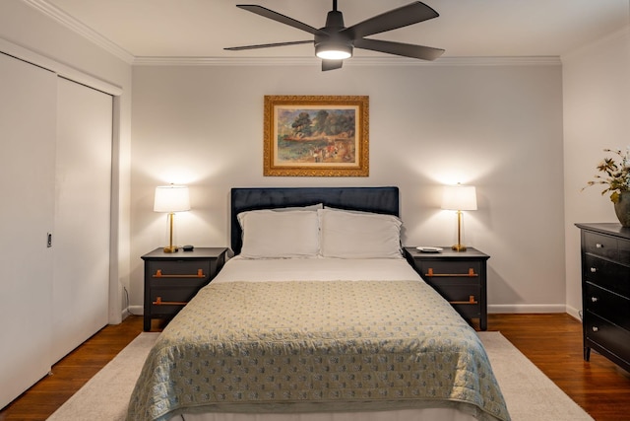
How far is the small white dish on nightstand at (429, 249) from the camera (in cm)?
392.0
